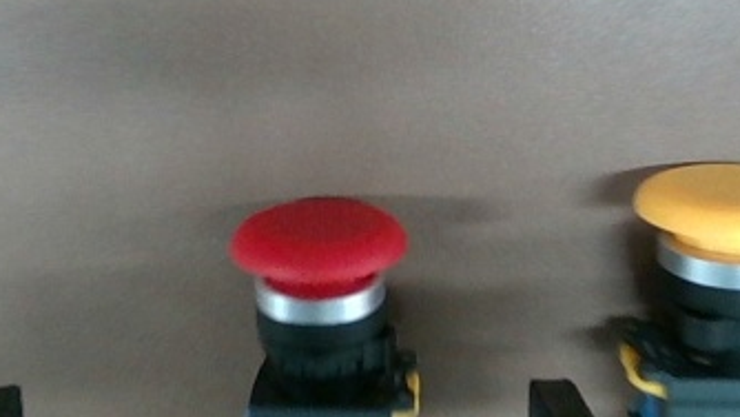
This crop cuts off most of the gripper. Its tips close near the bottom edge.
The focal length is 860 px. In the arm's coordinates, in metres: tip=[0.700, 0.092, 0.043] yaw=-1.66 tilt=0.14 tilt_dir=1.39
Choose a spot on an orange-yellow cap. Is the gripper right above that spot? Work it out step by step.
Orange-yellow cap: at (736, 207)
Where the gripper would land: (294, 356)
Offset right in the image: about 0.090 m
Offset up in the image: about 0.033 m
Image right, in the arm's axes = (cos(yaw), sin(yaw)) = (cos(-1.66), sin(-1.66)) = (-0.089, -0.996)
Image up, in the arm's axes = (-sin(yaw), cos(yaw)) = (0.996, -0.089)
Move = offset right * image right + offset up * image up = 0.090 * (-0.089, -0.996) + 0.033 * (0.996, -0.089) = (0.025, -0.093) m
Target = tip + move = (0.700, 0.092) + (0.025, -0.093) = (0.725, -0.001) m
Distance to move = sqrt(0.025^2 + (-0.093)^2) = 0.096 m
Lined up (within 0.02 m)? 0.096 >= 0.02, so no
